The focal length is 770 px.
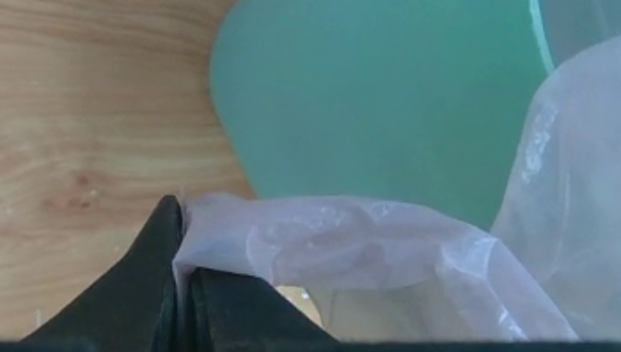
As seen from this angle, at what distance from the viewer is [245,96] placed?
30.1cm

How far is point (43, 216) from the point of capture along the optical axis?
33.7 centimetres

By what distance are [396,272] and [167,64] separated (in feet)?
0.843

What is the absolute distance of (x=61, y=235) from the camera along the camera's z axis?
1.116 feet

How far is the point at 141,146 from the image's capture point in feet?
1.152

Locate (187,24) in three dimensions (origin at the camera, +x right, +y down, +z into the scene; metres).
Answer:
(-0.059, -0.072, 0.356)

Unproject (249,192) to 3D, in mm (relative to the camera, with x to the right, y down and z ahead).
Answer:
(-31, 8, 372)

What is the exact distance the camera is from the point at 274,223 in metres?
0.112

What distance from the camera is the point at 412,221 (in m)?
0.120

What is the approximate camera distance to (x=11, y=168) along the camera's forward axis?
0.330 metres

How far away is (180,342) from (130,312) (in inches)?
0.42

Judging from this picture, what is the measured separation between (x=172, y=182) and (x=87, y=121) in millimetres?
49

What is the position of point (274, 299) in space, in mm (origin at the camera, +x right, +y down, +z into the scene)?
(-5, 15, 98)

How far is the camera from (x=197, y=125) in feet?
1.184

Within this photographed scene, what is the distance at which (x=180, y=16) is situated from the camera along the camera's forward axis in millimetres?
354
